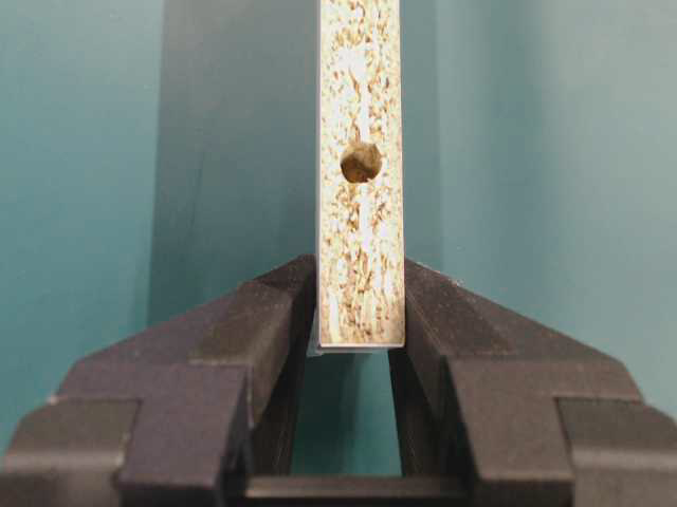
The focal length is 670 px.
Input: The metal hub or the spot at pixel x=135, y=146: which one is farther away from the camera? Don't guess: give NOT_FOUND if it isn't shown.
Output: NOT_FOUND
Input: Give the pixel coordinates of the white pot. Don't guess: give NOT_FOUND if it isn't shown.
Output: NOT_FOUND
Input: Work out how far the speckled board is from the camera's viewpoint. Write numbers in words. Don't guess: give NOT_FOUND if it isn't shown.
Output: One hundred nine millimetres
